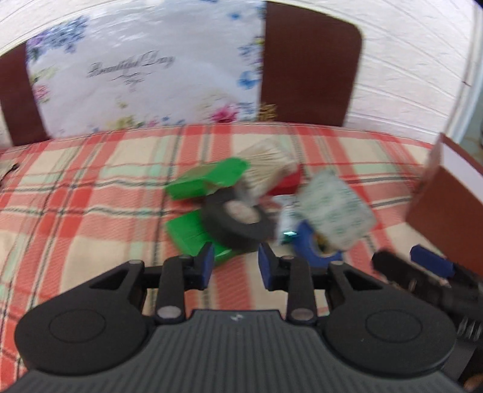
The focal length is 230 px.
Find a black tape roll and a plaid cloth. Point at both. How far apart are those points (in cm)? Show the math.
Black tape roll: at (237, 225), depth ~ 19.3 cm
Plaid cloth: at (84, 205), depth ~ 24.1 cm
Difference across the image ~ 19.3 cm
Depth difference = 24.1 - 19.3 = 4.8 cm
Straight-line distance = sqrt(difference across the image**2 + depth difference**2) = sqrt(19.3**2 + 4.8**2) = 19.9 cm
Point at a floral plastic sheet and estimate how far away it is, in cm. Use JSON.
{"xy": [135, 64], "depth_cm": 31.0}
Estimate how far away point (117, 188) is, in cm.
26.4
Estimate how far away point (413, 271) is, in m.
0.105
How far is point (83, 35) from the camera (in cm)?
24.6
